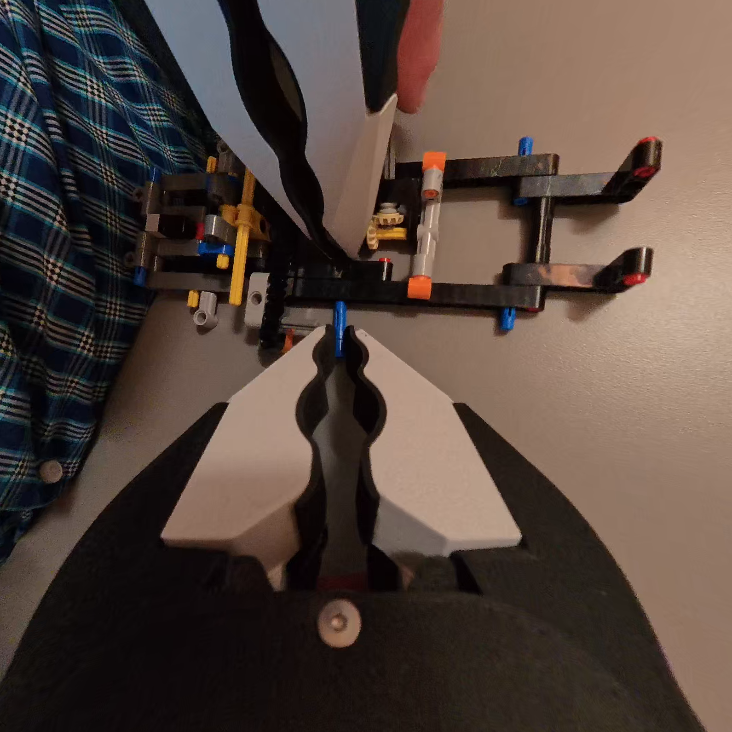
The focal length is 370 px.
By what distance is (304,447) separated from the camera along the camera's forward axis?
0.081 m

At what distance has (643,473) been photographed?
0.128 m

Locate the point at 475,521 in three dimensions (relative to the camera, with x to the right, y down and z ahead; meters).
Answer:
(0.019, 0.028, 0.068)

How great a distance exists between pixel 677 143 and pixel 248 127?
0.492ft

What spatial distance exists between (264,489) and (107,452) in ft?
0.512

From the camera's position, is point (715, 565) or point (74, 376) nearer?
point (715, 565)

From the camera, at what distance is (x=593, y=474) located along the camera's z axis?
0.132 meters

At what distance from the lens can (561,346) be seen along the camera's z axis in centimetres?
14.0

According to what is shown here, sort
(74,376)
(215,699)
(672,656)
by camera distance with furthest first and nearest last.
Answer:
(74,376) > (672,656) > (215,699)

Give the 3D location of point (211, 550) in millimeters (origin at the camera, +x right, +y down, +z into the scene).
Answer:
(-26, 31, 61)

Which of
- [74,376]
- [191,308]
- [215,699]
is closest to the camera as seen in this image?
[215,699]

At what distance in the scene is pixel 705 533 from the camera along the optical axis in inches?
4.83

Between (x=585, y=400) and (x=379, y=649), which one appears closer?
(x=379, y=649)

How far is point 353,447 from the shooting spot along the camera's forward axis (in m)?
0.152

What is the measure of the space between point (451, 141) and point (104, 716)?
0.192 m

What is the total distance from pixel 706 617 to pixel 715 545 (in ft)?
0.071

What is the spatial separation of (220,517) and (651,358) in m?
0.143

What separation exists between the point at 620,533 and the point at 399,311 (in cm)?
10.8

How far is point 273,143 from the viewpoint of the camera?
0.111 metres

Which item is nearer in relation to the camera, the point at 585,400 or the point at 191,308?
the point at 585,400

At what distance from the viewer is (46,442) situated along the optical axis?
153mm

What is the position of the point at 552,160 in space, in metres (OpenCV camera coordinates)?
(0.066, -0.074, 0.138)

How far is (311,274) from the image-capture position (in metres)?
0.157
